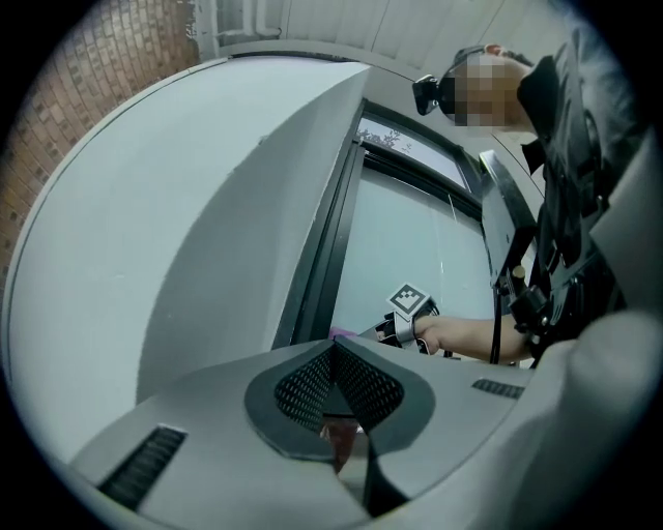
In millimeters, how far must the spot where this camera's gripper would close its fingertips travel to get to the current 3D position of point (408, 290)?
240

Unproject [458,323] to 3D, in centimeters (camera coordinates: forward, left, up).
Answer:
(22.9, -22.8, -10.7)

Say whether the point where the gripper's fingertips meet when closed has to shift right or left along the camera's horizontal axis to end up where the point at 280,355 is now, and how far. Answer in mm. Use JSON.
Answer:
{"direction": "left", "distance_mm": 38}

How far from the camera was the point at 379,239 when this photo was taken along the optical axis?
499 millimetres

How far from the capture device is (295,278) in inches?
11.79

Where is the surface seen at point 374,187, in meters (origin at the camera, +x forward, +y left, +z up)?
(0.591, -0.171, 0.315)

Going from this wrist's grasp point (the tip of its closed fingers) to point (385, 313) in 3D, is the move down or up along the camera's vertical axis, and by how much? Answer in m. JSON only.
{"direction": "down", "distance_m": 0.082}

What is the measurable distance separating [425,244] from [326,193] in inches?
16.08

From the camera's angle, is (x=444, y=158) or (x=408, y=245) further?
(x=444, y=158)

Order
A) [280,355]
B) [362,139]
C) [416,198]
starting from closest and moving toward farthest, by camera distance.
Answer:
[280,355] < [362,139] < [416,198]

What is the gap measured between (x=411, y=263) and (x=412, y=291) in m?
0.234

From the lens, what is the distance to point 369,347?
9.2 centimetres

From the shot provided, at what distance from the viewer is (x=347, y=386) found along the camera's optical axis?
0.086 metres

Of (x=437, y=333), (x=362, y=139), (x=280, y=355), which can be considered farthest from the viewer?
(x=362, y=139)

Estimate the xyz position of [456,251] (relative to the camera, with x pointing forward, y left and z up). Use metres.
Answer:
(0.570, -0.532, 0.059)

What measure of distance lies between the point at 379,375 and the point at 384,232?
50.5cm

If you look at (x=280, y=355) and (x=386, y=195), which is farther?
(x=386, y=195)

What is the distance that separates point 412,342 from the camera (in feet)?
0.800

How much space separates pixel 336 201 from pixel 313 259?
19.3 centimetres

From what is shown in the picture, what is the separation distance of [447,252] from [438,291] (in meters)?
0.189

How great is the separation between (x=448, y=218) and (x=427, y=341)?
649mm

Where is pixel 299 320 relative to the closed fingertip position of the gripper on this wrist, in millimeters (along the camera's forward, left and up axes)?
(181, 72, -55)

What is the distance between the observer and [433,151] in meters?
0.939

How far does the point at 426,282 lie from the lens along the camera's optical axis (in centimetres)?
48.2

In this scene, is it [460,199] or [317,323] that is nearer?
[317,323]

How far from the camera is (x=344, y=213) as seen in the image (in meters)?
0.402

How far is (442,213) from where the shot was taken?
63.5 centimetres
